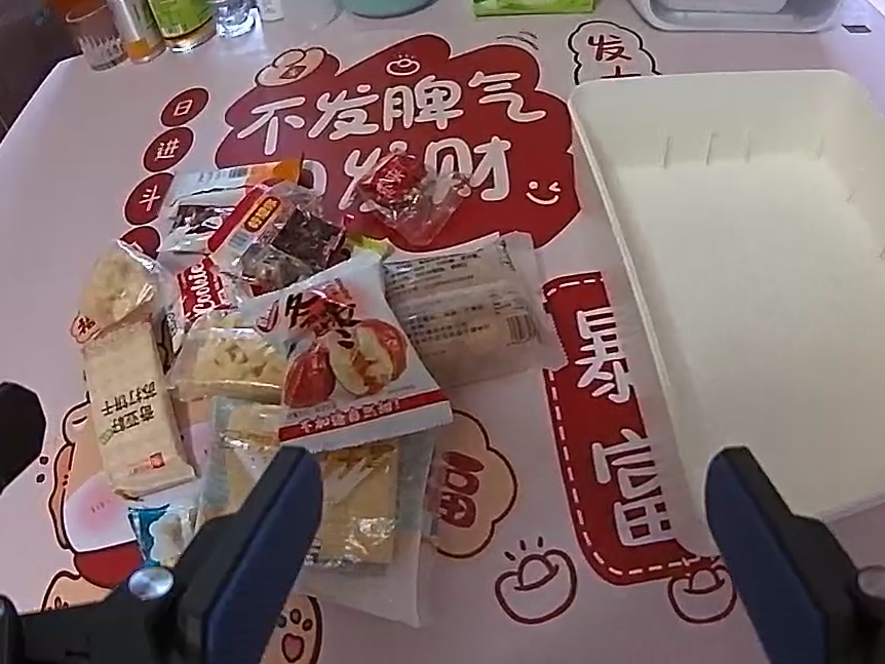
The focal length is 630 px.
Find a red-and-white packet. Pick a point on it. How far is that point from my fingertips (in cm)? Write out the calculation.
Where the fingertips would meet: at (518, 460), depth ≈ 12.9 cm
Red-and-white packet: at (354, 380), depth ≈ 32.9 cm
Ahead = object depth - fingertip depth = 32.9 - 12.9 = 20.0 cm
Right of the fingertips ≈ -8.7 cm
Down from the fingertips ≈ 1.4 cm
Distance = √(ahead² + right² + down²) = √(20.0² + (-8.7)² + 1.4²) = 21.9 cm
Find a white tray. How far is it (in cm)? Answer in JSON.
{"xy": [821, 319], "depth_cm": 40.2}
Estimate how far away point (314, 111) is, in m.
0.556
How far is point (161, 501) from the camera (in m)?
0.338
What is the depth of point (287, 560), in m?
0.095
